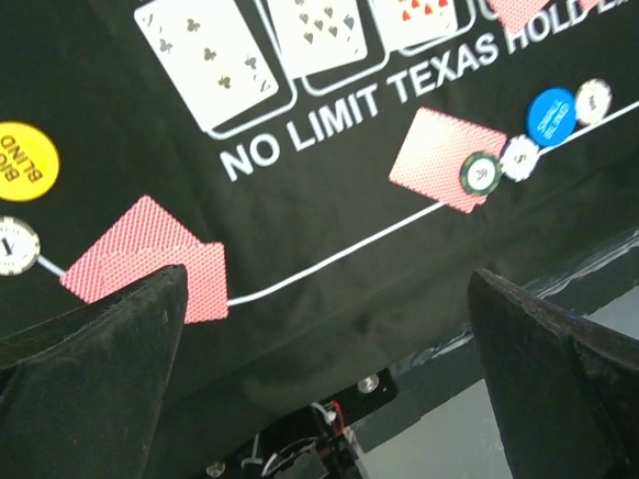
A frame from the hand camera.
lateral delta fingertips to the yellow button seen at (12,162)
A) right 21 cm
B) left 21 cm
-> B
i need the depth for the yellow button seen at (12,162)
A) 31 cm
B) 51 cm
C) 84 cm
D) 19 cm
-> A
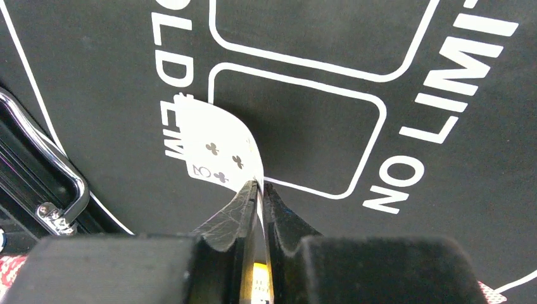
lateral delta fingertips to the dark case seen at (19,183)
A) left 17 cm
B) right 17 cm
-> A
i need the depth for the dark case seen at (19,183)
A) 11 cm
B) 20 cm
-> B
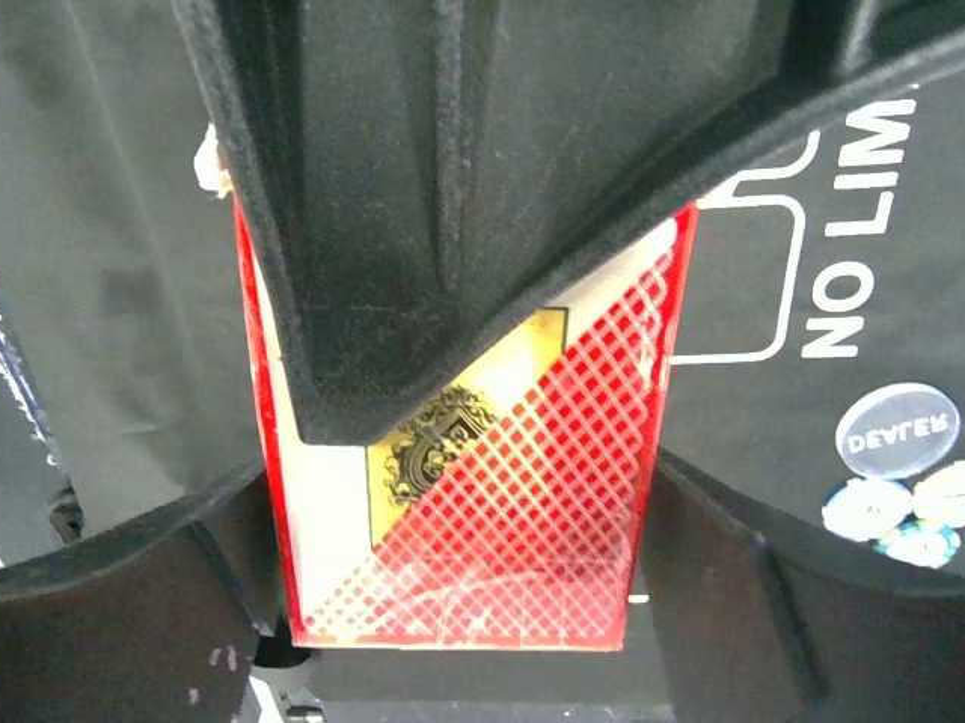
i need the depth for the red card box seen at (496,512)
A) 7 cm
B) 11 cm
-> B
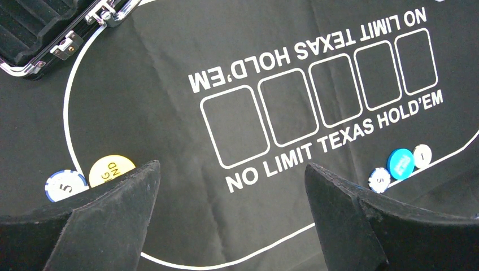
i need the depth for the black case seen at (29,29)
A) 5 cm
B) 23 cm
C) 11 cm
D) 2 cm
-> B
